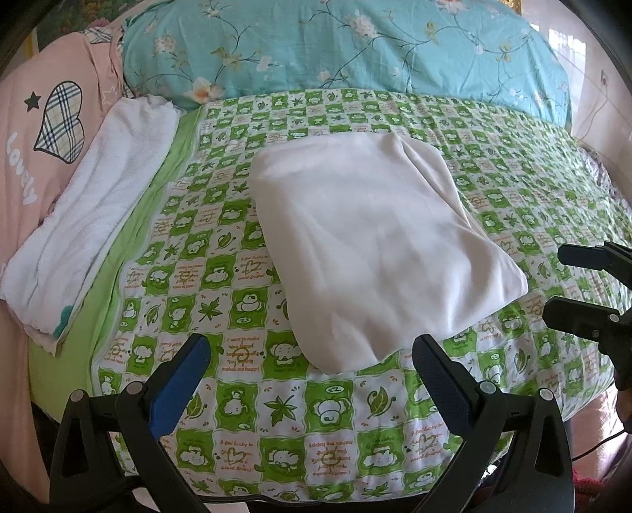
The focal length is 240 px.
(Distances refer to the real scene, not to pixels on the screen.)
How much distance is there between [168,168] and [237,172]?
188mm

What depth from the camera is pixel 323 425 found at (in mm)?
167

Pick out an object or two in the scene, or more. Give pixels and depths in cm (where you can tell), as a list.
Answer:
- green-and-white checked bedspread (277,418): 17.2 cm
- plaid heart (64,125)
- folded white towel (91,221)
- white garment (375,237): 21.1 cm
- turquoise floral quilt (356,43)

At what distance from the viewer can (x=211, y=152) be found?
42.6cm

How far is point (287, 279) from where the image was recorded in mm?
194

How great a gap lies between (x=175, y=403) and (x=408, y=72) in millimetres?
699

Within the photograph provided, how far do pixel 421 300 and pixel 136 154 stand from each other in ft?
1.970

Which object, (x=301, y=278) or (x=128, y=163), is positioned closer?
(x=301, y=278)

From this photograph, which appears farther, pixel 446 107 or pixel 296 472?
pixel 446 107

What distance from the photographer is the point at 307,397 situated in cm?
18.1

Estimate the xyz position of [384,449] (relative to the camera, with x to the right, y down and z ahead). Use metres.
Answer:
(0.059, 0.148, 0.151)

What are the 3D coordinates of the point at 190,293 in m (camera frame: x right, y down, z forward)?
(-0.135, 0.030, 0.248)

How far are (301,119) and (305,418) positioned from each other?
50.0cm

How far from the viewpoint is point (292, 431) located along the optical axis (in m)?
0.165

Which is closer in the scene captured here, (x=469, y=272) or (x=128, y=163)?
(x=469, y=272)

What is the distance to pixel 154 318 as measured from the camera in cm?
23.1

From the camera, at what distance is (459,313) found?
0.180 m

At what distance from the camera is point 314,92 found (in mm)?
464
